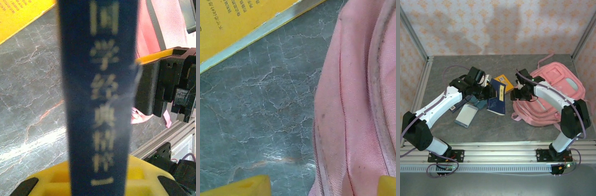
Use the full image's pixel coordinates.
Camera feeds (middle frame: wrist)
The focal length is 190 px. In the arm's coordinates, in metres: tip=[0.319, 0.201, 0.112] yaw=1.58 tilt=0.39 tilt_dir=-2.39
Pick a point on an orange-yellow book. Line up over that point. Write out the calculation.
Orange-yellow book: at (228, 24)
Spot straight below the gripper: (338, 157)
Gap right in the image ≈ -0.110 m
Gap up in the image ≈ 0.099 m
Image right, in the arm's axes = (cos(yaw), sin(yaw)) = (cos(1.58), sin(1.58)) = (-0.009, 1.000)
Image up, in the arm's axes = (-sin(yaw), cos(yaw)) = (-1.000, -0.009)
Move = gap right × image right + gap up × image up = -0.110 × (-0.009, 1.000) + 0.099 × (-1.000, -0.009) = (-0.098, -0.111) m
New position = tip + move = (0.319, 0.201) + (-0.098, -0.111) = (0.221, 0.090) m
Distance to move = √((-0.098)² + (-0.111)²) = 0.148 m
Lined up before moving (within 0.02 m)? 0.148 ≥ 0.02, so no
